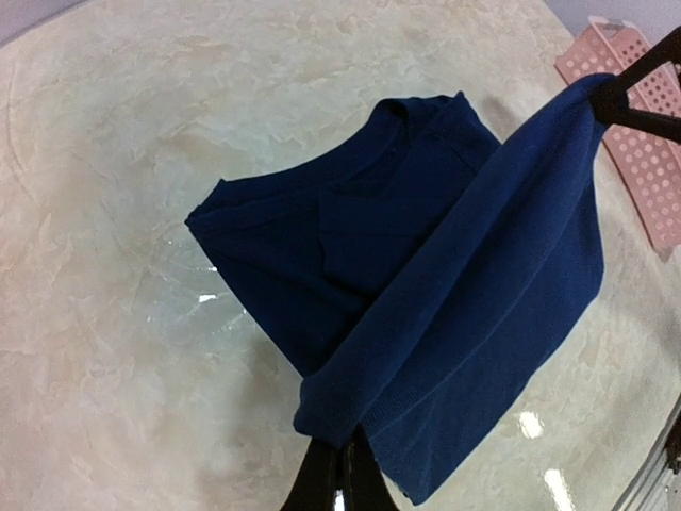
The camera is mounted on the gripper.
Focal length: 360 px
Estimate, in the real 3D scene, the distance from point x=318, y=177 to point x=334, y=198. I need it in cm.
2.0 centimeters
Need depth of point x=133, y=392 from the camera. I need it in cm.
18.1 centimeters
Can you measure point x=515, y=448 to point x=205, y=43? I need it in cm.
40.5 centimeters
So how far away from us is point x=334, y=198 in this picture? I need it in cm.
23.0 centimeters
